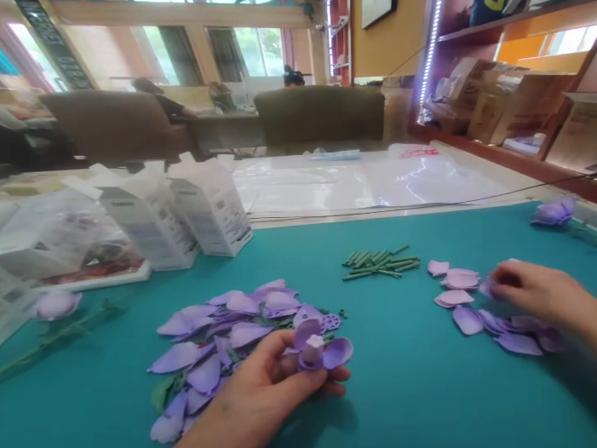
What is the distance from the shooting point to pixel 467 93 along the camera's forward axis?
917mm

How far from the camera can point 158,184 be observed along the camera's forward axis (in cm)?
44.2

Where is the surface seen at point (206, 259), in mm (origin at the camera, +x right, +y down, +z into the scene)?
(-163, 88, 536)

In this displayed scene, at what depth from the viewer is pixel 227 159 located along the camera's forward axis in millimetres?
485

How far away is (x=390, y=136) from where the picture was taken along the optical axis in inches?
66.92

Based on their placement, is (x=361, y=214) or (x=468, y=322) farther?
(x=361, y=214)

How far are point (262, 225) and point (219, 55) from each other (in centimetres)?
778.3

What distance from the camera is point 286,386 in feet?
0.685

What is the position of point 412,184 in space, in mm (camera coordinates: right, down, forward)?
(350, -164, 771)

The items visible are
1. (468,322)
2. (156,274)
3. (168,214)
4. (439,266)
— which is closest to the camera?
(468,322)

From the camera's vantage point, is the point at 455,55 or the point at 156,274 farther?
the point at 455,55

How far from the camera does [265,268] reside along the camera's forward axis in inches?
18.97

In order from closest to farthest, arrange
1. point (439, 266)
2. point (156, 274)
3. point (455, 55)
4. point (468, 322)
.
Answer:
point (468, 322), point (439, 266), point (156, 274), point (455, 55)

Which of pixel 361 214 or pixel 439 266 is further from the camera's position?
pixel 361 214

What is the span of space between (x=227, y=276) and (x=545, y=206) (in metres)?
0.638

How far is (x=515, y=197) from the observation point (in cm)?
62.4

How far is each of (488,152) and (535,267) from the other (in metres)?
0.787

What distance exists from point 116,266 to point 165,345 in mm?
255

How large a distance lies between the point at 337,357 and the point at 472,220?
1.619 ft

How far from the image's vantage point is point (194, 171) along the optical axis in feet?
1.559

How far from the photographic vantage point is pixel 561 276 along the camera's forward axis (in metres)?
0.230

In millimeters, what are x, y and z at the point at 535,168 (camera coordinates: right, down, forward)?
(646, -203, 625)

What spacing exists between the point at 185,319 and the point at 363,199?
54.1 cm
